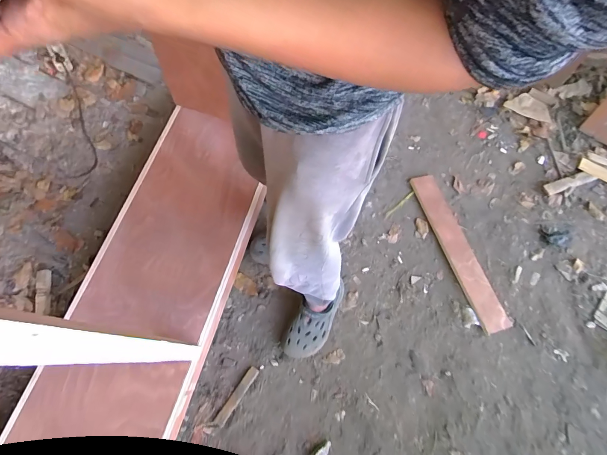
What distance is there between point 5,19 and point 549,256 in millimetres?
1556

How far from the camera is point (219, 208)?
1.119 meters

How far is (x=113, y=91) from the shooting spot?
4.708 feet

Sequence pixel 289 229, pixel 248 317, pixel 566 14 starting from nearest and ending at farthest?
pixel 566 14 < pixel 289 229 < pixel 248 317

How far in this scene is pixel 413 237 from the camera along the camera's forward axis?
4.187 feet

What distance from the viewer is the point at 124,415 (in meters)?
0.876

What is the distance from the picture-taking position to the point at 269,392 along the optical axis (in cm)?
102.4

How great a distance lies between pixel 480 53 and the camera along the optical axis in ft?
0.748

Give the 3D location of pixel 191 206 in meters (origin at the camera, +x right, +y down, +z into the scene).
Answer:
(-0.368, -0.068, 1.120)

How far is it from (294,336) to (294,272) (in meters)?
0.396

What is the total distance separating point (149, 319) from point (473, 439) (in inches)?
37.92

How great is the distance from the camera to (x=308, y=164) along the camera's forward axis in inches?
17.64

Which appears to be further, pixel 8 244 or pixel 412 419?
pixel 8 244

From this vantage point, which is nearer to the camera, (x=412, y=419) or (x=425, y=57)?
(x=425, y=57)

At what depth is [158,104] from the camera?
4.853 ft

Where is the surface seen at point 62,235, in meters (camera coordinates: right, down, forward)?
(-0.859, 0.030, 1.213)

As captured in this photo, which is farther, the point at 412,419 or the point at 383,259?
the point at 383,259

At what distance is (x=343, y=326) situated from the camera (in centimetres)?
111.2

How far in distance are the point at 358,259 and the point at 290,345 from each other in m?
0.388

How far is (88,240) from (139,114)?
1.868ft

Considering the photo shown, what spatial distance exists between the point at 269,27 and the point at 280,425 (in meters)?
1.028

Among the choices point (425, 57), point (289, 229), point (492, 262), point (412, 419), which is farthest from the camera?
point (492, 262)

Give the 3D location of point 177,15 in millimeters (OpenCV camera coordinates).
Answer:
(-86, -146, 234)
